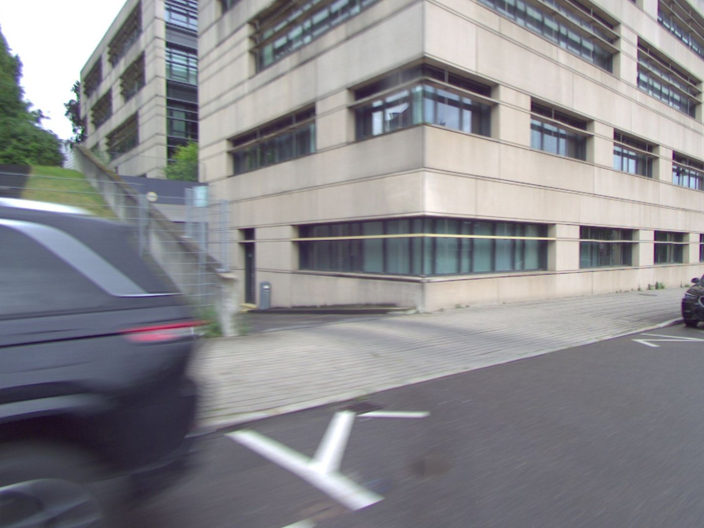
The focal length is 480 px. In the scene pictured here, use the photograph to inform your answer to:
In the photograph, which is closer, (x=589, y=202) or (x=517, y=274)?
(x=517, y=274)

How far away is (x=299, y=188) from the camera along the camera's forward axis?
18.3 metres

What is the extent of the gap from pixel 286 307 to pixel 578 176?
12270 mm

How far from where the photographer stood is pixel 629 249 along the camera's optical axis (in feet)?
74.6

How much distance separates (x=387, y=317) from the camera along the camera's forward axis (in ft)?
39.5

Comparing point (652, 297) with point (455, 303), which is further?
point (652, 297)

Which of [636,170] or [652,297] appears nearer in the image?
[652,297]

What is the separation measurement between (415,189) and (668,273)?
60.3 feet

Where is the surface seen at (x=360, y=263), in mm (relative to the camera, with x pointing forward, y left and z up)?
(16368, -303, 26)

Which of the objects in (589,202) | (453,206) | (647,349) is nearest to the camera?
(647,349)

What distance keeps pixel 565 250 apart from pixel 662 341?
9.43 meters

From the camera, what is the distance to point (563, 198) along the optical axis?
1767 cm

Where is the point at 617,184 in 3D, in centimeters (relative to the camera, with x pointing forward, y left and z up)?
(2054, -1161, 335)

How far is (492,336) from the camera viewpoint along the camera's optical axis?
931 cm

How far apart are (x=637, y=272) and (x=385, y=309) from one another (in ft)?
48.3

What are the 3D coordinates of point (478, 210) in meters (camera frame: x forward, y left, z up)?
(14.66, -3.89, 1.59)

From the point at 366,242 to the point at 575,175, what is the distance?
344 inches

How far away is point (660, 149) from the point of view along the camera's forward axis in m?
23.7

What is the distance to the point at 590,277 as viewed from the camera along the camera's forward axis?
1918cm

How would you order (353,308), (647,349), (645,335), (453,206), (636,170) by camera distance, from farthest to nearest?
(636,170)
(353,308)
(453,206)
(645,335)
(647,349)

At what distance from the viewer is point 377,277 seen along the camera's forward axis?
14883 mm

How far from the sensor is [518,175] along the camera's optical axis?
15915 millimetres

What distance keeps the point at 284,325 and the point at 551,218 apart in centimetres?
1108
